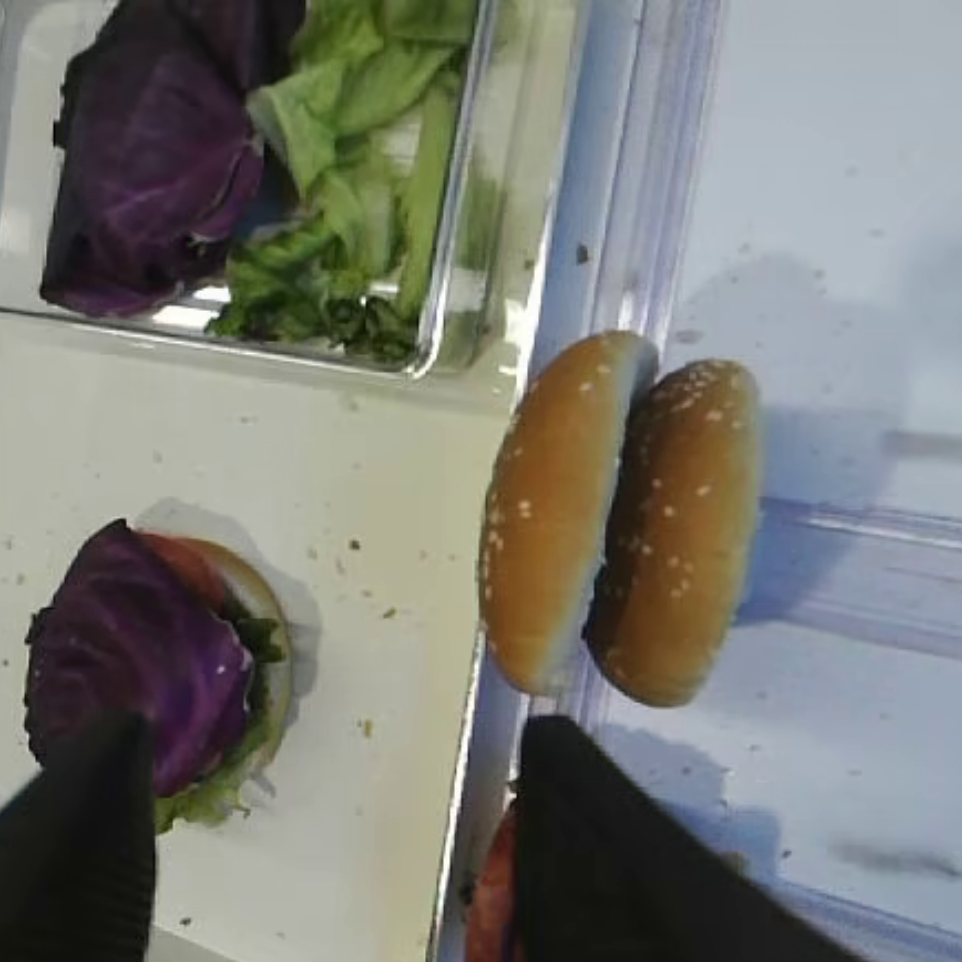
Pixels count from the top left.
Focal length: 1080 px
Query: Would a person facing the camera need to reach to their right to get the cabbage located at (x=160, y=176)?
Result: Yes
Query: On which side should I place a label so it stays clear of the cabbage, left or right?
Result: Right
